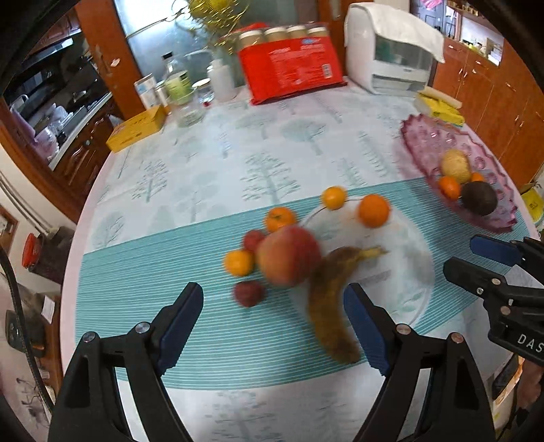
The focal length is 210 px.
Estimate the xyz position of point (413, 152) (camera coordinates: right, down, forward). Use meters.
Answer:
(0.205, -0.112, 0.234)

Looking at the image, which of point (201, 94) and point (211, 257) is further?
point (201, 94)

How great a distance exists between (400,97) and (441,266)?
21.07 inches

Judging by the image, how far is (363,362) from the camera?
18.0 centimetres

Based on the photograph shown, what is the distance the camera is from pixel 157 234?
0.296 m

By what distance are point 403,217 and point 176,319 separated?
0.302m

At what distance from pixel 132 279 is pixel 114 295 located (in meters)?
0.047

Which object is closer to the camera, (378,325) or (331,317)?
(378,325)

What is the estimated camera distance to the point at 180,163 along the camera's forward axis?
1.235 feet

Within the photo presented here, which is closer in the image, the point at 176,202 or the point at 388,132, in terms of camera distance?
the point at 176,202

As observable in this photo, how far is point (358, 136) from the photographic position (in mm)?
358

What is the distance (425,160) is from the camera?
0.969 ft

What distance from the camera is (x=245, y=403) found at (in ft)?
0.562

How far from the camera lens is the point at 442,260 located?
0.220 metres

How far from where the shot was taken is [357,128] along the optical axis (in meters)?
0.373

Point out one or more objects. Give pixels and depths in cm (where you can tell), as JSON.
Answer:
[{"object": "banana", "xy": [331, 302], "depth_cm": 19.3}, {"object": "clear plate", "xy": [412, 272]}]

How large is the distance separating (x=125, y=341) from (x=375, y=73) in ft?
2.160

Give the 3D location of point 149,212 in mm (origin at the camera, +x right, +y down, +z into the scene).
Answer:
(-212, -32, 322)
